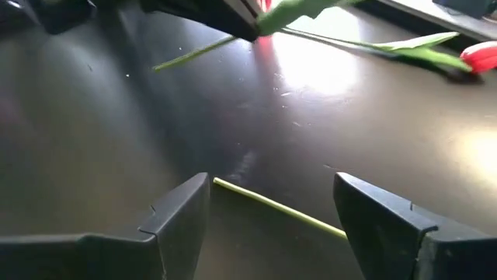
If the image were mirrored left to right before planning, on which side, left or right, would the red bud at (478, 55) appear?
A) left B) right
A)
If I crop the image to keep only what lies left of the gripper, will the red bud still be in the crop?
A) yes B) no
B)
